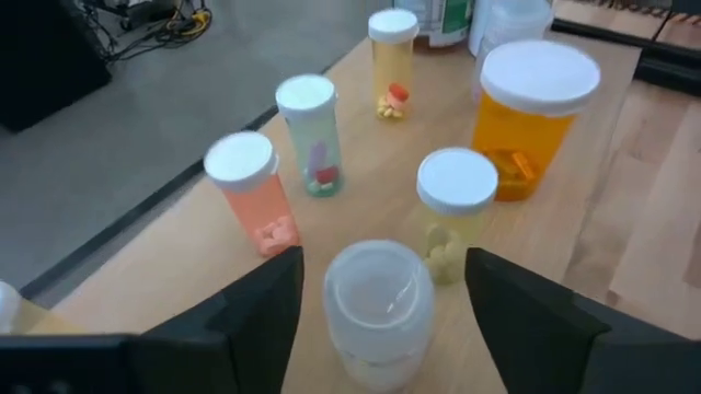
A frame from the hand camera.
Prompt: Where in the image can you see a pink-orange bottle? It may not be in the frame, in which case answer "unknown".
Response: 251,192

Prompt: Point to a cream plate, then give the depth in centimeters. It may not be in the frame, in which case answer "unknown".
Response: unknown

